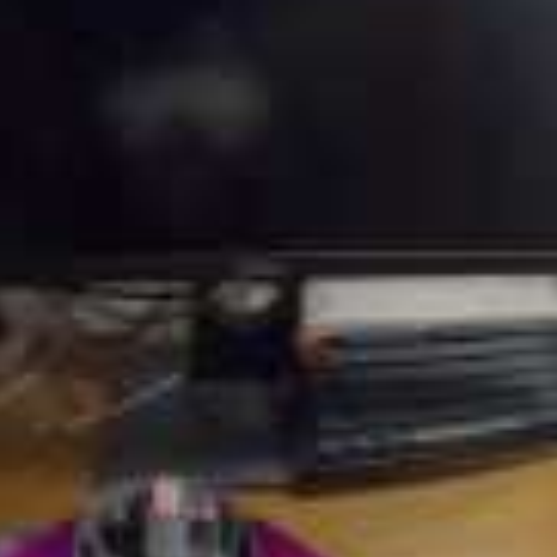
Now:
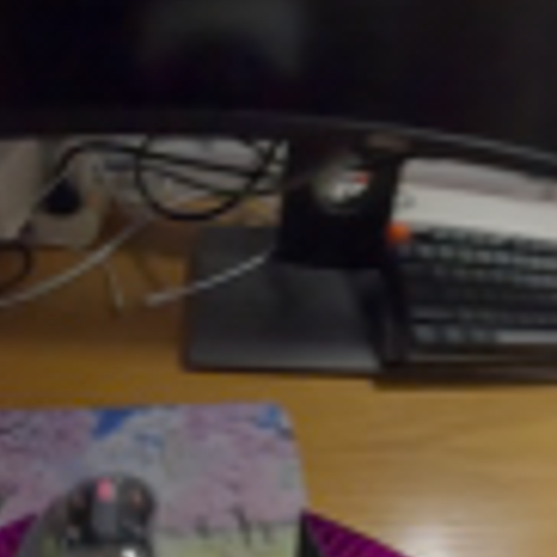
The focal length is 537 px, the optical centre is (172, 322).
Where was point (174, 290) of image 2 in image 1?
[95, 413]
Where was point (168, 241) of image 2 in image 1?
[89, 364]
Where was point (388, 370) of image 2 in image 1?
[301, 480]
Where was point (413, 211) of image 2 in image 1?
[325, 313]
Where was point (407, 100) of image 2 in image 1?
[278, 222]
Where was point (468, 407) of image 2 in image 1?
[388, 507]
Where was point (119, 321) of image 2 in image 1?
[41, 447]
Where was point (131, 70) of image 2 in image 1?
[7, 224]
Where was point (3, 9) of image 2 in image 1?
out of view
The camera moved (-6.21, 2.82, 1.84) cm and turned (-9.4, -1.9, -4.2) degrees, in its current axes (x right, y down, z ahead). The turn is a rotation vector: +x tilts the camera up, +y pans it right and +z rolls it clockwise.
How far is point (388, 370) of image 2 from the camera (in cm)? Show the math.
In image 1: (301, 480)
Lens distortion: too large to triangulate
Depth ≈ 40.5 cm
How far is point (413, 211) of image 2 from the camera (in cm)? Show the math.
In image 1: (325, 313)
Lens distortion: too large to triangulate
Depth ≈ 49.5 cm
